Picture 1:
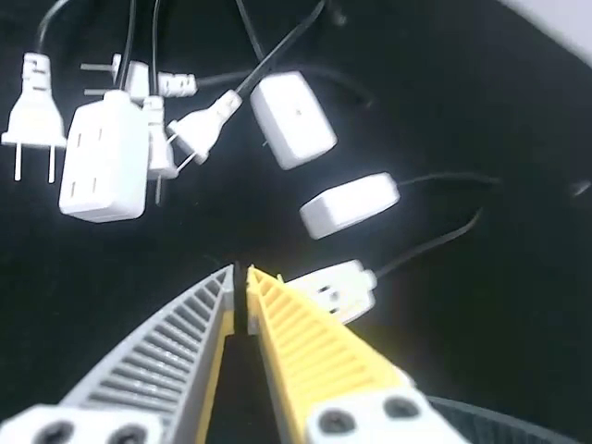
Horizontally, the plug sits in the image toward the left.
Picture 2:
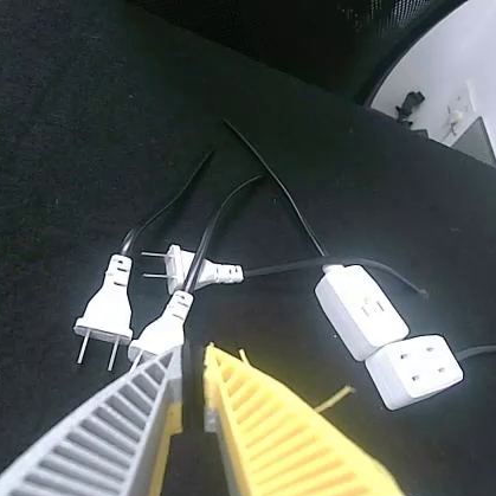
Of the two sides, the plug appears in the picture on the right.
